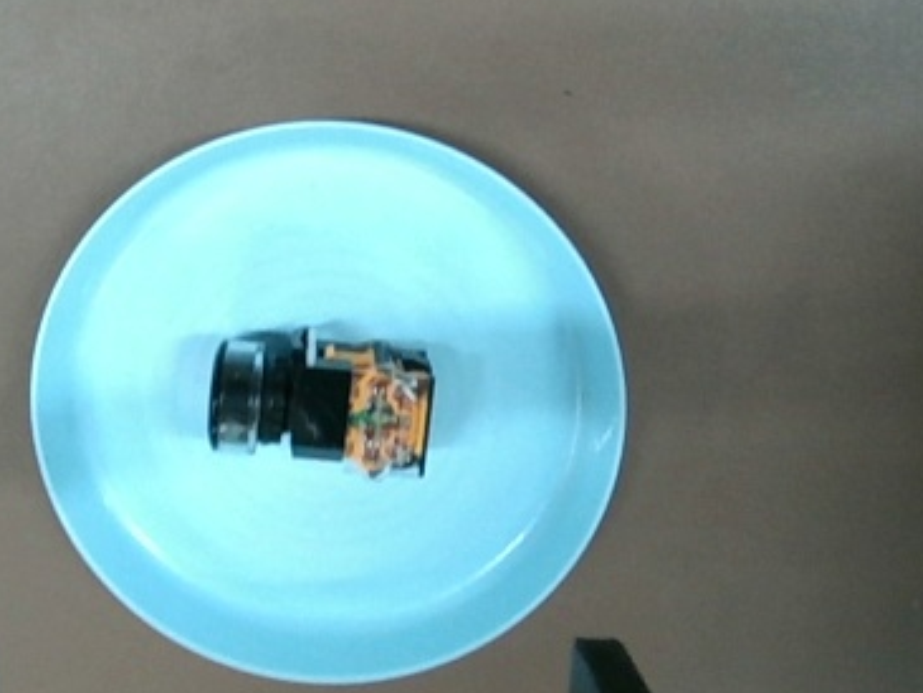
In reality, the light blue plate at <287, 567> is 7 inches wide.
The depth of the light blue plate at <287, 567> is 13 inches.
